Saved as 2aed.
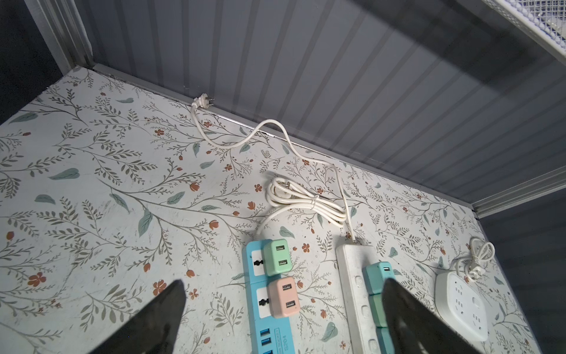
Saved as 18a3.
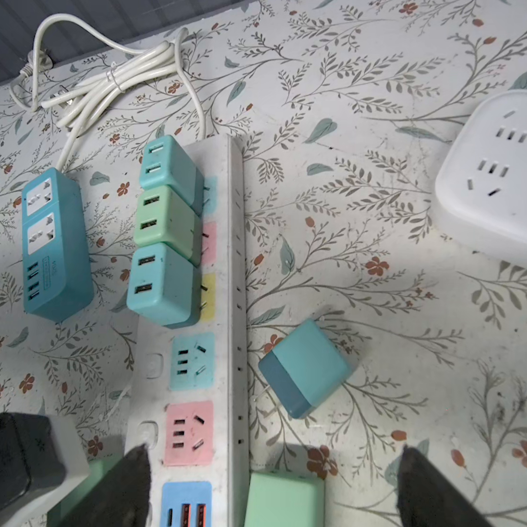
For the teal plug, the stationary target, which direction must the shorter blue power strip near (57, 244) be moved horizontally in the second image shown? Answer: right
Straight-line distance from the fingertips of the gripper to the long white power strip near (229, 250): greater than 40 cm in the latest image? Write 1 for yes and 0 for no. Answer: 0
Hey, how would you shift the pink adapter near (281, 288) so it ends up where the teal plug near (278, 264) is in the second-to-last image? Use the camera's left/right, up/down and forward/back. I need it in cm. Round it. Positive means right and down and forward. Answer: -1, -2, 1
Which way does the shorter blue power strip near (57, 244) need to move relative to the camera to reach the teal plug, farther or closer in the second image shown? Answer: closer
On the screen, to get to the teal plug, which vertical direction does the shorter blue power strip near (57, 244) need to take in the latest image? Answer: down
